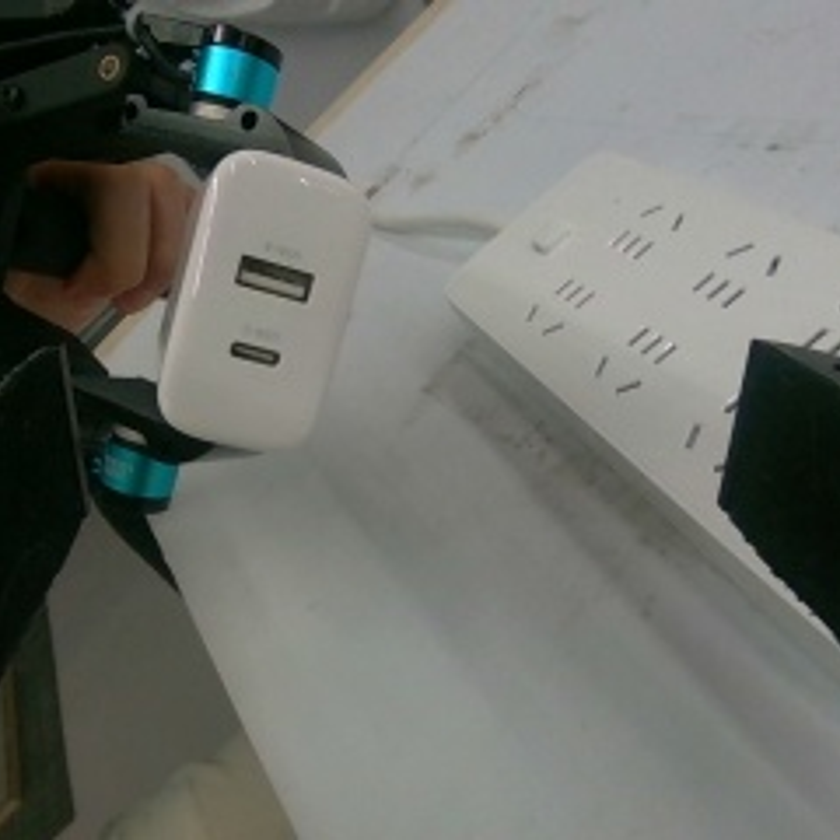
Question: How long is the charger seen at x=278, y=222, measured along its longest visible side? Tell me briefly.
Answer: Somewhere around 46 mm.

Question: In the real world, how wide is the charger seen at x=278, y=222? Answer in a sentence.
Answer: I'd estimate 28 mm.

Question: Please report the distance between the lens and the charger seen at x=278, y=222. Tell me briefly.
Answer: Around 120 mm.

